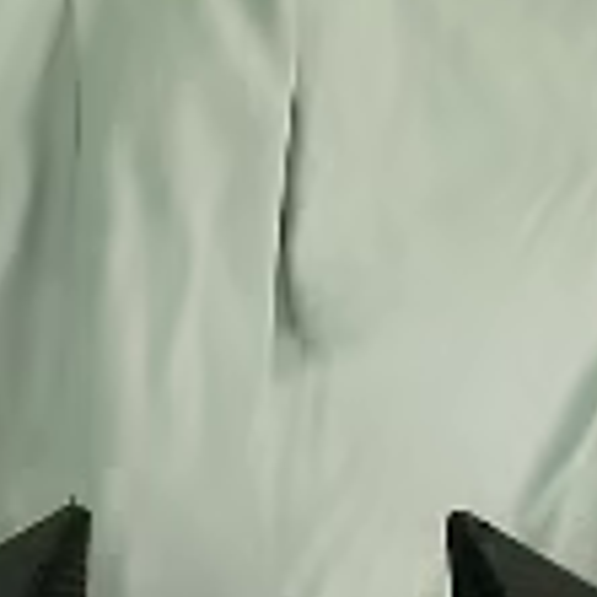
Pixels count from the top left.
Depth reading at the spot at (384, 562) in m? Round it.
Answer:
0.52 meters.
The spot at (432, 94) and the spot at (497, 389): which one is nearer to the camera?
Answer:
The spot at (432, 94).
distance from camera to the spot at (373, 475) in m? Round it.
Answer:
0.49 meters.
closest to cam between the spot at (190, 551) and the spot at (169, 94)?
Answer:
The spot at (169, 94).
From the camera, how far is the spot at (562, 459) in m? Round it.
Answer:
0.60 meters.
